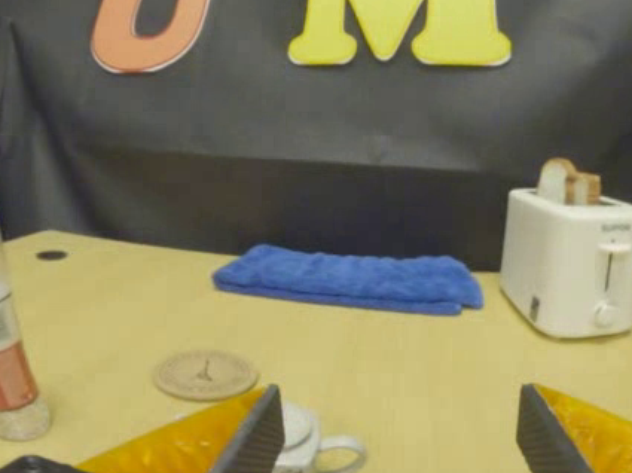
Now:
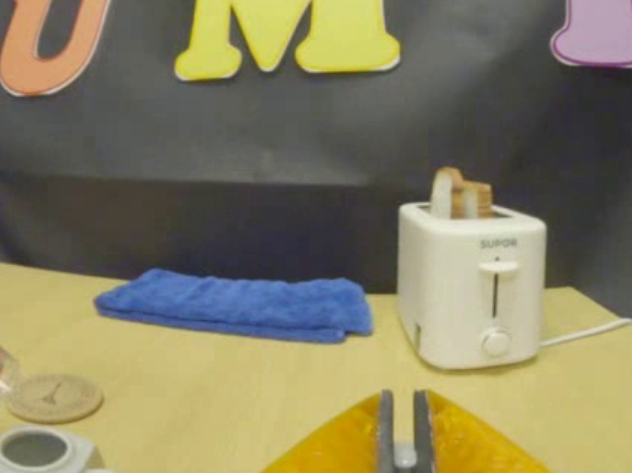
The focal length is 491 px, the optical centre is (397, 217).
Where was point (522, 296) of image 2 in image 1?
[629, 275]
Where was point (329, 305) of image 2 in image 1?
[441, 281]
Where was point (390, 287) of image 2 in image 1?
[492, 265]
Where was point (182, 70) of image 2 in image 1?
[295, 55]
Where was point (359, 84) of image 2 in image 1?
[470, 77]
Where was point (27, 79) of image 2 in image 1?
[125, 56]
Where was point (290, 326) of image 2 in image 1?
[411, 299]
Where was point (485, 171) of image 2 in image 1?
[589, 163]
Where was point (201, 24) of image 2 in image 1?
[315, 12]
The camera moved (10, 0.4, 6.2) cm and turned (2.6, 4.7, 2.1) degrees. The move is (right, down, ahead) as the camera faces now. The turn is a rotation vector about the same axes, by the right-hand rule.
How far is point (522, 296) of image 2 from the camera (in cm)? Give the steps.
In image 1: (629, 275)
Lens distortion: too large to triangulate
Depth by eye ≈ 45.2 cm
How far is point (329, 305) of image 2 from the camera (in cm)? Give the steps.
In image 1: (441, 281)
Lens distortion: too large to triangulate
Depth by eye ≈ 63.8 cm
